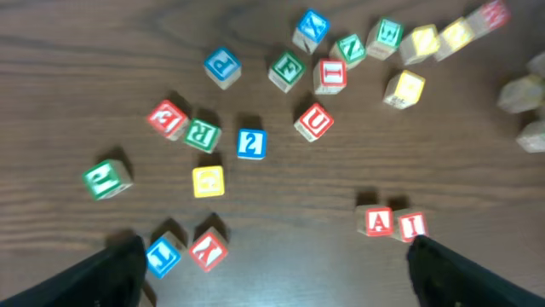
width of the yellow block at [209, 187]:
3.1cm.
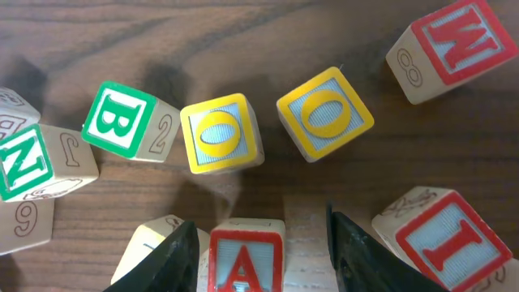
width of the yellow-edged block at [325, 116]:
3.1cm.
